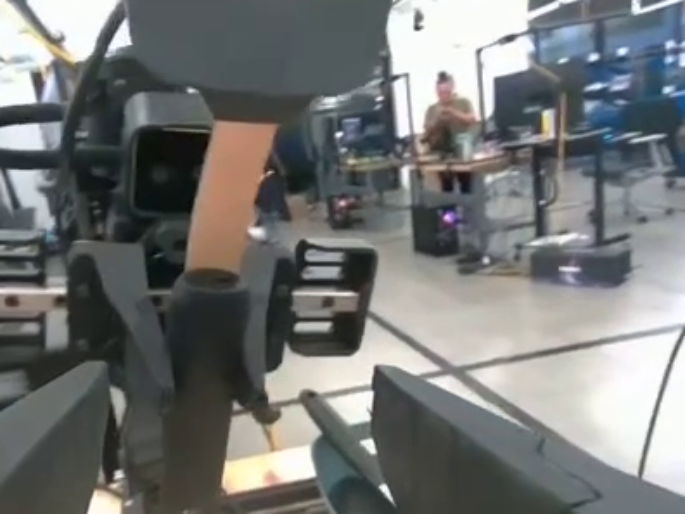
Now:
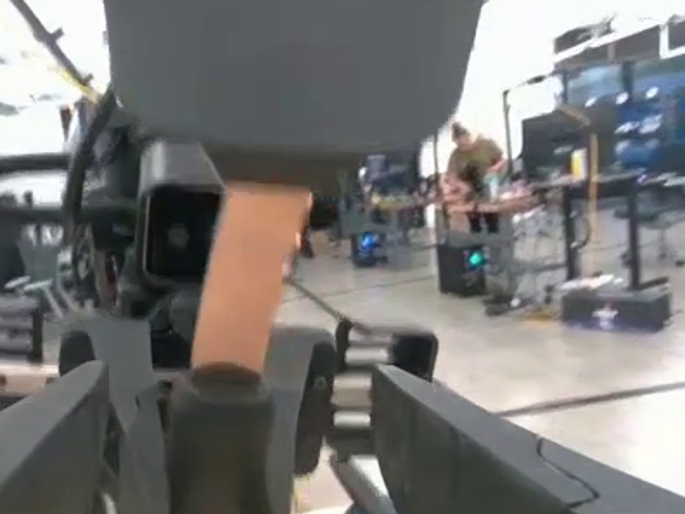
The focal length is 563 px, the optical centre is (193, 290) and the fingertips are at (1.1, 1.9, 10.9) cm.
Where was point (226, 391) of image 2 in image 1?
[212, 285]
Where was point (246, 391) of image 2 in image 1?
[228, 286]
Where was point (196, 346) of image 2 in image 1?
[187, 256]
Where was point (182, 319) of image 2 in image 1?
[167, 245]
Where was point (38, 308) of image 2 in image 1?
[40, 242]
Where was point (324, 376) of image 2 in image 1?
[285, 285]
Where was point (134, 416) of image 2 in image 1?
[136, 317]
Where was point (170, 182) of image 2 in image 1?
[154, 124]
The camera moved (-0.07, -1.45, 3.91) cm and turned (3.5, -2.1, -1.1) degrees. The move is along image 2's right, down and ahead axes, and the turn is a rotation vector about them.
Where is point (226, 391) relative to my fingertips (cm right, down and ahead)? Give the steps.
Same point in image 1: (212, 285)
Lens distortion: small
Without the rotation = (212, 285) rotated by (-3.5, 2.1, 1.1) degrees = (233, 320)
Shift in y = 320 - 391 = -71 px
Pixels from centre = 320 - 290 = 30 px
Depth = (focal length * move down - pixels from centre * move ahead) / shift = (563 * (-1.45) - 30 * 3.91) / (-71) = (-816.35 - 117.3) / (-71) = -933.65 / (-71) = 13.2 cm
Right of the camera = (x - centre x) * depth / focal length = (226 - 193) * 13.2 / 563 = 0.8 cm
Down from the camera = (y - centre y) * depth / focal length = (391 - 290) * 13.2 / 563 = 2.4 cm
Offset = (right, down, depth) - fingertips = (0.8, 2.4, 13.2) - (1.1, 1.9, 10.9) = (-0.3, 0.5, 2.3) cm
Between the fingers? no
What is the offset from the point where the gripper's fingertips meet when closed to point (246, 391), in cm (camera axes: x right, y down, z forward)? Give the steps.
Same point in image 1: (228, 286)
Lens distortion: small
Without the rotation = (228, 286) rotated by (-3.5, 2.1, 1.1) degrees = (249, 321)
Shift in y = 321 - 391 = -70 px
Pixels from centre = 321 - 290 = 31 px
Depth = (focal length * move down - pixels from centre * move ahead) / shift = (563 * (-1.45) - 31 * 3.91) / (-70) = (-816.35 - 121.21) / (-70) = -937.56 / (-70) = 13.4 cm
Right of the camera = (x - centre x) * depth / focal length = (246 - 193) * 13.4 / 563 = 1.3 cm
Down from the camera = (y - centre y) * depth / focal length = (391 - 290) * 13.4 / 563 = 2.4 cm
Offset = (right, down, depth) - fingertips = (1.3, 2.4, 13.4) - (1.1, 1.9, 10.9) = (0.2, 0.5, 2.5) cm
Between the fingers? no
